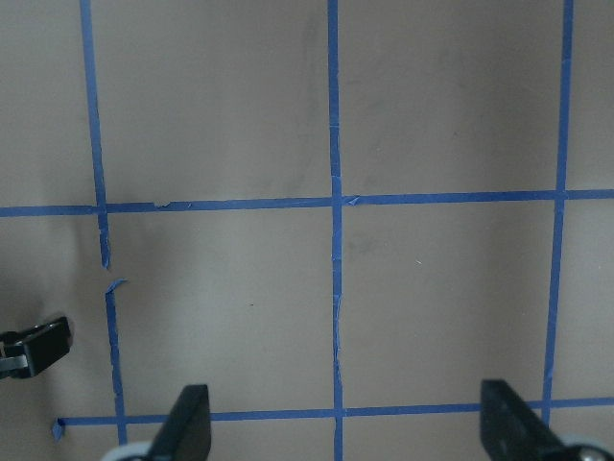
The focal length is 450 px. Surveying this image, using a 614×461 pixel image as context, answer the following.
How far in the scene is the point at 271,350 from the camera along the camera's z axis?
1.602 ft

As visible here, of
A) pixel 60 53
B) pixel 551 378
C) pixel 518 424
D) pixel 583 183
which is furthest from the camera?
pixel 551 378

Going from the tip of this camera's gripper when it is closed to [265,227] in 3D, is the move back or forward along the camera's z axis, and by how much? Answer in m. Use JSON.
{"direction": "forward", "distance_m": 0.307}

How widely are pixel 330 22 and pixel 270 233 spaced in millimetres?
219

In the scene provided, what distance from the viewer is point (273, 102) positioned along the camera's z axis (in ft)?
1.469

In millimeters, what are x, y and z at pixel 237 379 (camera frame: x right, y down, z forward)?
(-78, 163, 493)

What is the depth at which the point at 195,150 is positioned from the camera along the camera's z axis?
454 millimetres

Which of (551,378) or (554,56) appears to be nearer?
(554,56)

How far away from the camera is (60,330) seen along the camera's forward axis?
0.419m

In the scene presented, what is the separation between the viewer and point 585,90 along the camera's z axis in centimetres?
45.1

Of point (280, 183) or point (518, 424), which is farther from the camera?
point (280, 183)

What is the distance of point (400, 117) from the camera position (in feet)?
1.484

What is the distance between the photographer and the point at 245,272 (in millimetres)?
474

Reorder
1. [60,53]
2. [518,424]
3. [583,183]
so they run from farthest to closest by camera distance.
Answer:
[583,183], [60,53], [518,424]

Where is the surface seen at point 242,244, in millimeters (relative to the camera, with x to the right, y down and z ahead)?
(-70, 13, 470)

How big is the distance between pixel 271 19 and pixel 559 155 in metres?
0.325

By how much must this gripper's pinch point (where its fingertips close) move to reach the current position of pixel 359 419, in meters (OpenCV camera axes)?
(0.045, 0.154, 0.342)

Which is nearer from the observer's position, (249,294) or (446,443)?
(249,294)

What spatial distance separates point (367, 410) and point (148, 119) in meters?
0.392

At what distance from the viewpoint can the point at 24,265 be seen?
0.468 meters

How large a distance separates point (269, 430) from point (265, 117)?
1.128 feet

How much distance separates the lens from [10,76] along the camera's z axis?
43.9 cm

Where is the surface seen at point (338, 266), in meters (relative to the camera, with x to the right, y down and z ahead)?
(0.032, 0.037, 0.476)

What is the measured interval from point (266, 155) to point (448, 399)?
0.337 metres

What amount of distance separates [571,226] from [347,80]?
0.927 ft

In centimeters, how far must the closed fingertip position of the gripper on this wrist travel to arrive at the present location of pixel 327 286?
31.8

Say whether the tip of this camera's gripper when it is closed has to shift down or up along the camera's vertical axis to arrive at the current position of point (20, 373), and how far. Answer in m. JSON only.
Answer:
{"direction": "down", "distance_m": 0.056}
